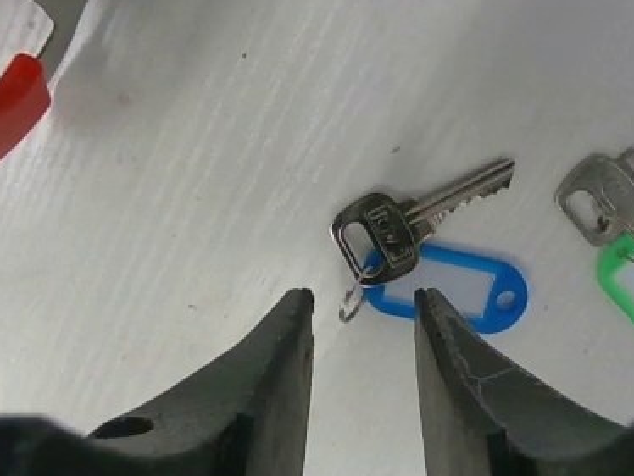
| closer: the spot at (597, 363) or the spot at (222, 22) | The spot at (222, 22) |
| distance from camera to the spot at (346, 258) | 182 mm |
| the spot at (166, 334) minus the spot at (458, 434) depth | 114 mm |
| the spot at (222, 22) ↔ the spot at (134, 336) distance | 90 mm |
